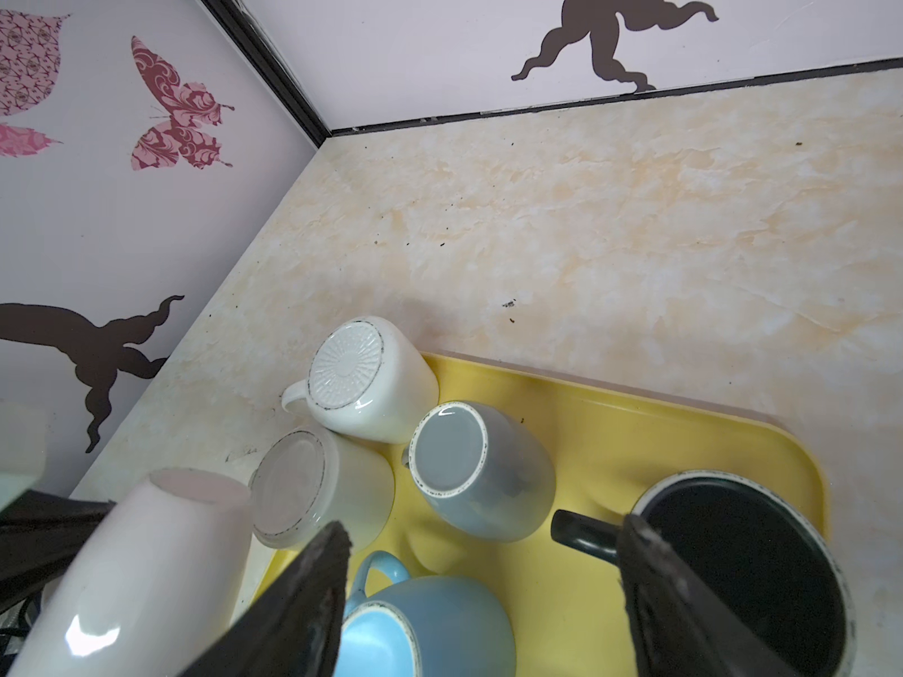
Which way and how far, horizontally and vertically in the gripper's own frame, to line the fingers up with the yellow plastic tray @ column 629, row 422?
Move the gripper 0.110 m to the right and 0.101 m down.
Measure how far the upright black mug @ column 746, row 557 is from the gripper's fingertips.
Looks like 0.129 m.
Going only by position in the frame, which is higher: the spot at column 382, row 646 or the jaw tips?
The jaw tips are higher in the frame.
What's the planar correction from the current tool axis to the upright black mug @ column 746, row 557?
Aligning the claw with the upright black mug @ column 746, row 557 in the gripper's own frame takes 0.107 m to the right and 0.060 m down.
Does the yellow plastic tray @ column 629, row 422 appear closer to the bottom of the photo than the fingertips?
No.
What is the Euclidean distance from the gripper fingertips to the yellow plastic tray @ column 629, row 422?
I'd put it at 0.223 m.
